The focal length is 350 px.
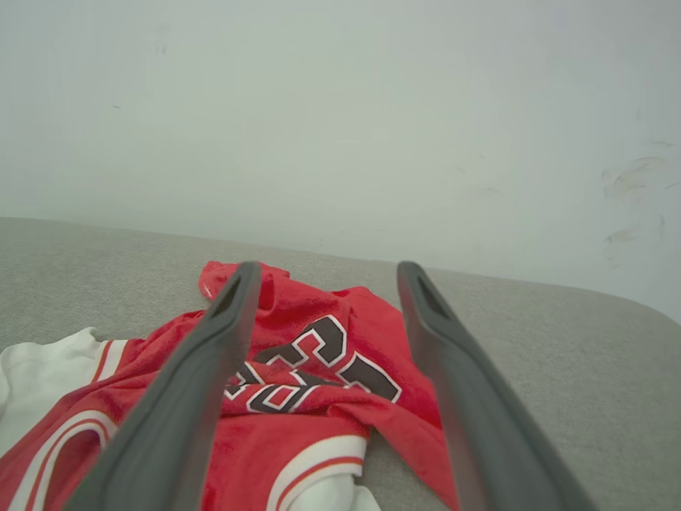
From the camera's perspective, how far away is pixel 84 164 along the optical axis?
0.656m

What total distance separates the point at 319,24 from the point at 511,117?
30.8cm

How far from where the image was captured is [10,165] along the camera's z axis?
690 millimetres

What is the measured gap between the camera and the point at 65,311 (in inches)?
12.23

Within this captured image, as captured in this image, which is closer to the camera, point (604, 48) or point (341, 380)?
point (341, 380)

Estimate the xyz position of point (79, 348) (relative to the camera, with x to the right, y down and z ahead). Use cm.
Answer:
(-20.2, 7.3, 25.6)

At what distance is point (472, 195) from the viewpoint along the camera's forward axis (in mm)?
558

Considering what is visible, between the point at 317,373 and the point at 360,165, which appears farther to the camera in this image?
the point at 360,165

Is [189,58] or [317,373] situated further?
[189,58]

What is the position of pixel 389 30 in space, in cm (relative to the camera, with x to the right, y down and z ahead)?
(6.8, -31.5, 48.0)

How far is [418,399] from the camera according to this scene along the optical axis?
0.232 meters

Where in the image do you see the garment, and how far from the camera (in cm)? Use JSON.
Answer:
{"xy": [299, 426], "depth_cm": 19.3}

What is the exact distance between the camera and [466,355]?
7.5 centimetres

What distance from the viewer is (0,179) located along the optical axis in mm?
712

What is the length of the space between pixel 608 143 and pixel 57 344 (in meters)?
0.691

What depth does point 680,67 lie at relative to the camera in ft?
1.437

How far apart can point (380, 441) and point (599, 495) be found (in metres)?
0.135

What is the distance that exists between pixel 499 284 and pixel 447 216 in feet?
0.580
